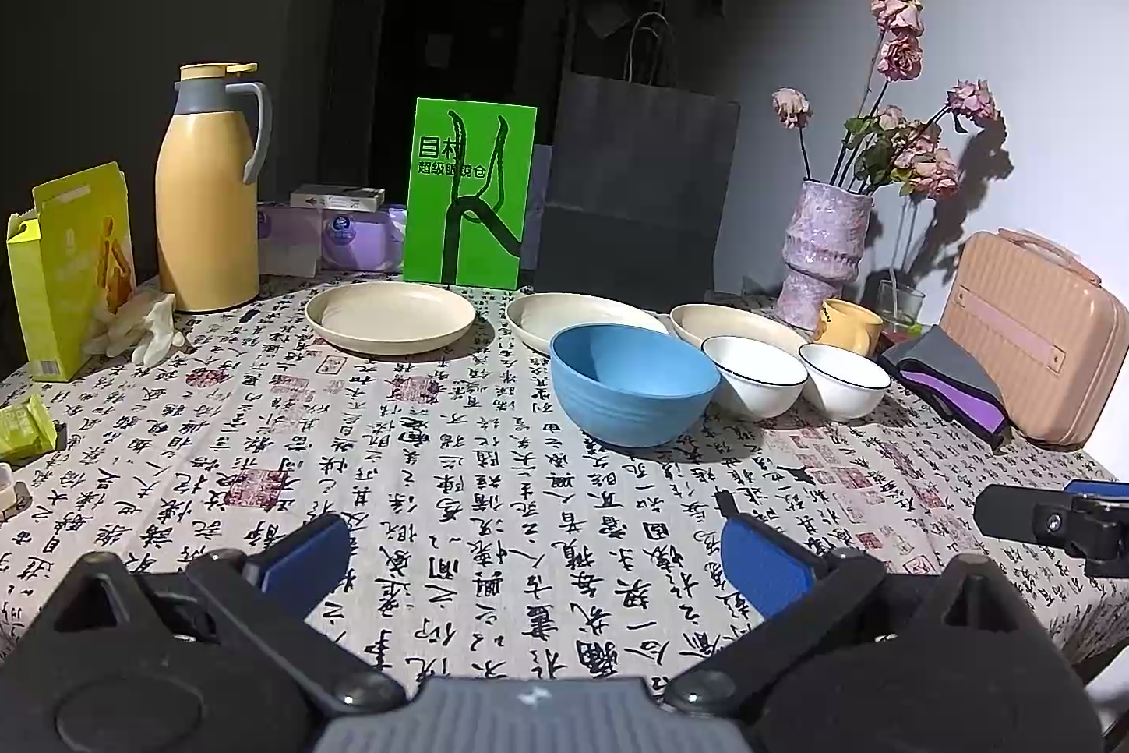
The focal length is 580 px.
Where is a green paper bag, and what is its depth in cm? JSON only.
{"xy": [472, 150], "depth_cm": 81.0}
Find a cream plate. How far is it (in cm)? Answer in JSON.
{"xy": [377, 319], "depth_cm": 72.0}
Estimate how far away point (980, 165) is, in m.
0.859
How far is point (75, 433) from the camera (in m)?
0.402
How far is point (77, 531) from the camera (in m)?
0.306
